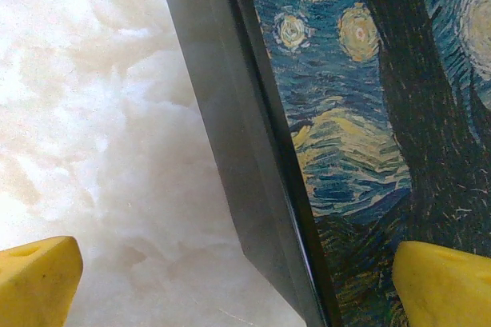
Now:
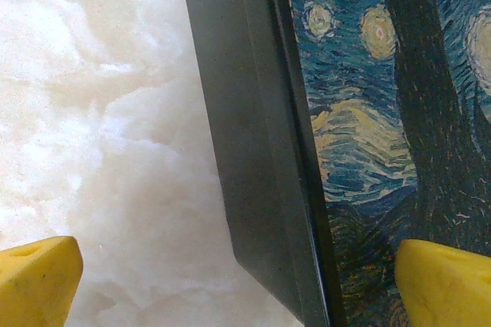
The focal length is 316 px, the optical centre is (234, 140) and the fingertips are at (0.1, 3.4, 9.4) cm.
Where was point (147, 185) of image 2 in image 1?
[170, 146]
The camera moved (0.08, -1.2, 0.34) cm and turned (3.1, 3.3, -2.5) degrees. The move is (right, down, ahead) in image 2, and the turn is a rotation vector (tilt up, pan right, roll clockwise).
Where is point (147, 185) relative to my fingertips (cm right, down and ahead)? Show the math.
Match in image 1: (170, 146)
Lens distortion: small
Without the rotation = (170, 146) rotated by (-3.1, -3.3, 2.5) degrees = (150, 160)
Shift in y = 160 − 185 = -25 px
Pixels from centre = 160 − 140 = 20 px
Depth = (focal length × move down − pixels from centre × move ahead) ÷ shift = (316 × (-1.2) − 20 × 0.34) ÷ (-25) = (-379.2 − 6.8) ÷ (-25) = -386 ÷ (-25) = 15.4 cm
Right of the camera = (x − centre x) × depth ÷ focal length = (147 − 234) × 15.4 ÷ 316 = -4.2 cm
Down from the camera = (y − centre y) × depth ÷ focal length = (185 − 140) × 15.4 ÷ 316 = 2.2 cm
From the fingertips = (right, down, depth) − fingertips = (-4.2, 2.2, 15.4) − (0.1, 3.4, 9.4) = (-4.3, -1.2, 6.0) cm
Between the fingers? no
